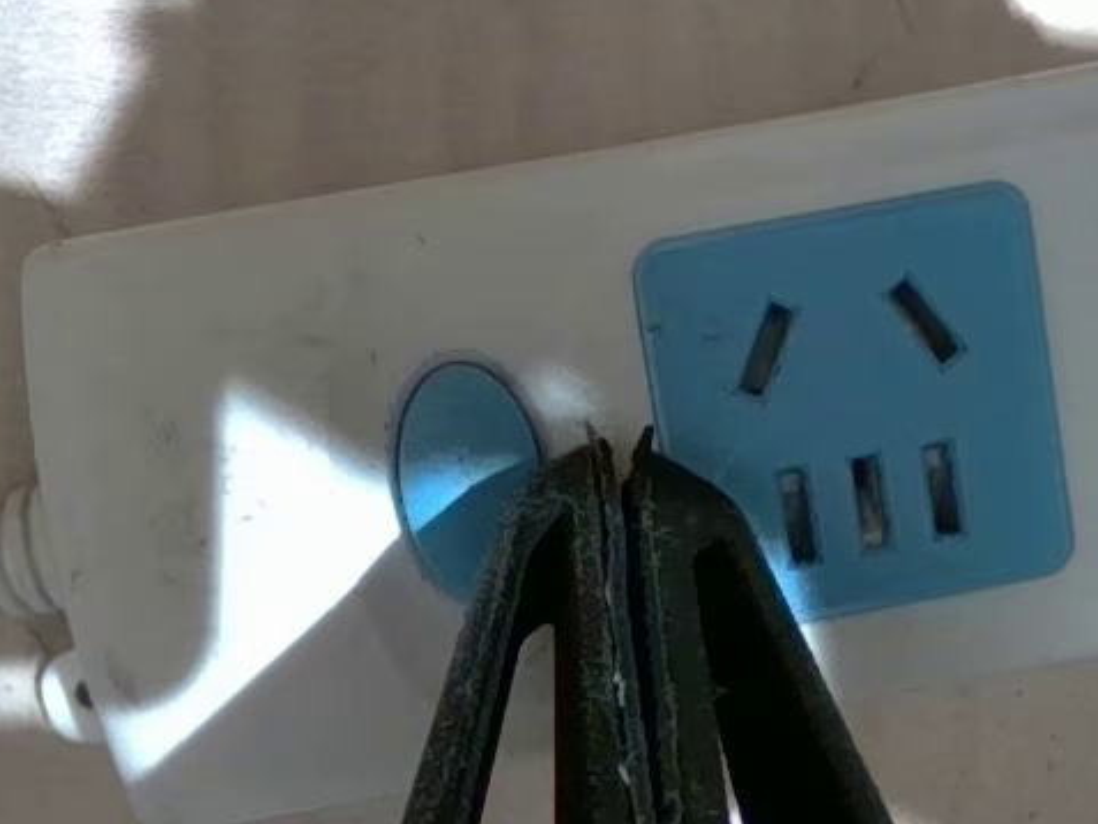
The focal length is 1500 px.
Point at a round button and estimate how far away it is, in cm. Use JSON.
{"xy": [454, 438], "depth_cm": 12.3}
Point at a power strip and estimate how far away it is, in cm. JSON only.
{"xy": [295, 344], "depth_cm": 12.1}
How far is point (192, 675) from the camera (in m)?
0.124
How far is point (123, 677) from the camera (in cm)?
12.4
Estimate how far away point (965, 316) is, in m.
0.123
